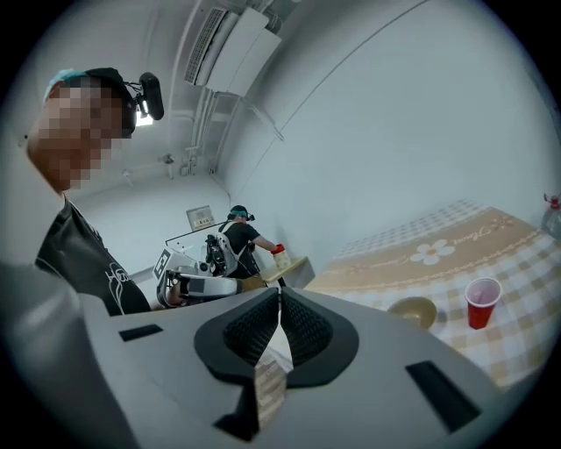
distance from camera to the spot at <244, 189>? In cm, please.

223.0 cm

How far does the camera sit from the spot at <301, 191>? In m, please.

1.396 m

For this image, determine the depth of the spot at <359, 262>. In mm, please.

638 mm

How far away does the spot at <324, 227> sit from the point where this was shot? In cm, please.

131.1 cm

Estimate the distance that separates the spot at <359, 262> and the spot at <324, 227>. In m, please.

0.694 m

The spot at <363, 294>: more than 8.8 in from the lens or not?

yes

